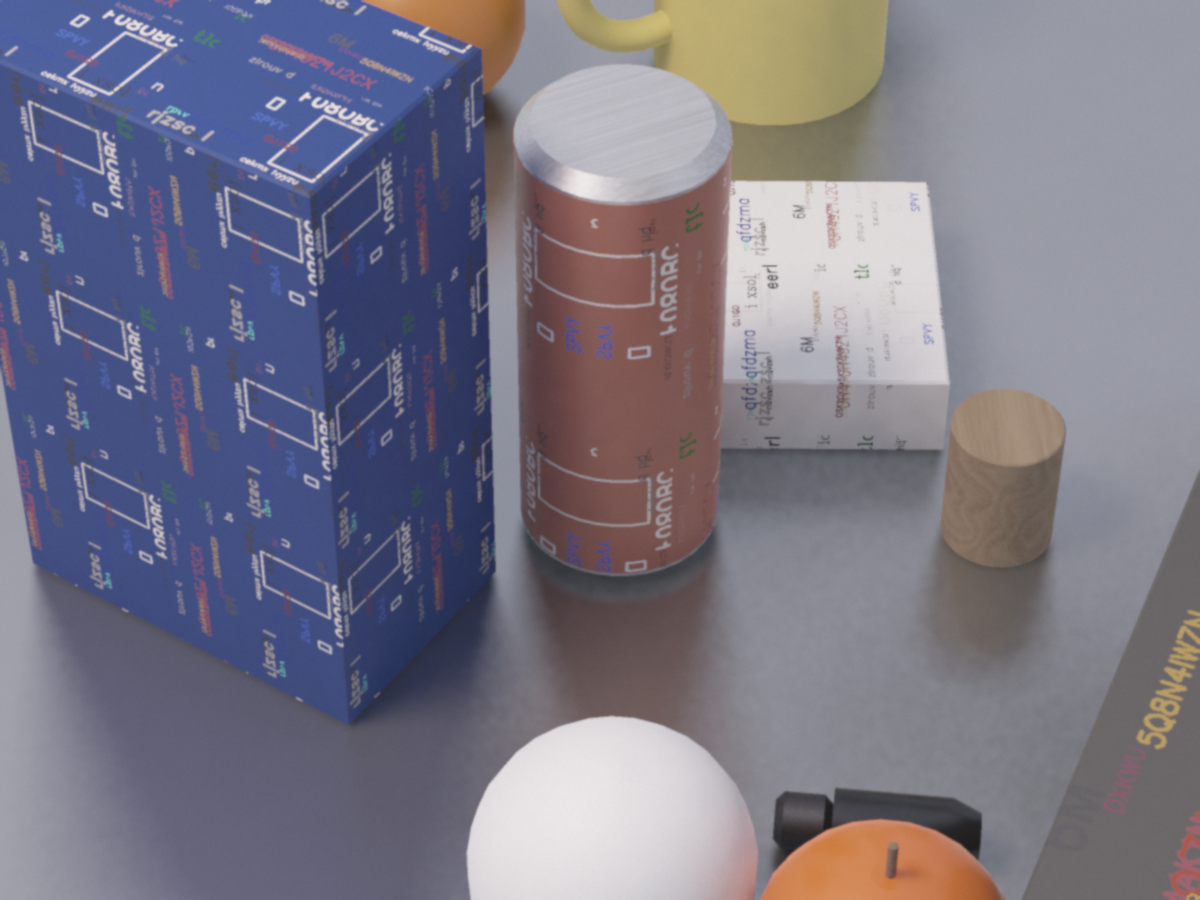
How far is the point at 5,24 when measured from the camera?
749mm

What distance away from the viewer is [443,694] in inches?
32.66

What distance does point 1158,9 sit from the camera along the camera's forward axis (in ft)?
3.437

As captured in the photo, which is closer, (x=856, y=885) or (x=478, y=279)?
(x=856, y=885)

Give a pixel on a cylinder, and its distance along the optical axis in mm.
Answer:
[1002,477], 840 mm

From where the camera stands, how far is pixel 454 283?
77.7cm

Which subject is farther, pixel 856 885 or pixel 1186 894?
pixel 856 885

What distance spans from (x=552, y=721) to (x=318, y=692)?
2.34 inches

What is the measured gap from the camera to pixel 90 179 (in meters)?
0.746

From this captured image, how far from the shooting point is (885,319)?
0.897 meters

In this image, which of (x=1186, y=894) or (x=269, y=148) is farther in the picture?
(x=269, y=148)

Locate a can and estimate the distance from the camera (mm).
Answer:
(621, 315), 793 mm

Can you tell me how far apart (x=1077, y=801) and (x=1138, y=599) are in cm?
18.5

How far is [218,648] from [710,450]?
5.38 inches

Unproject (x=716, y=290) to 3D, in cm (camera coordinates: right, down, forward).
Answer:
(2.9, -4.0, 80.6)

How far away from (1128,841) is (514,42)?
400 millimetres

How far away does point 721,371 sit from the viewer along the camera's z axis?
2.731ft

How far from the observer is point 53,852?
0.791m

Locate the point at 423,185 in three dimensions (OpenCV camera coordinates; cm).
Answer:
(-4.0, -6.1, 74.5)
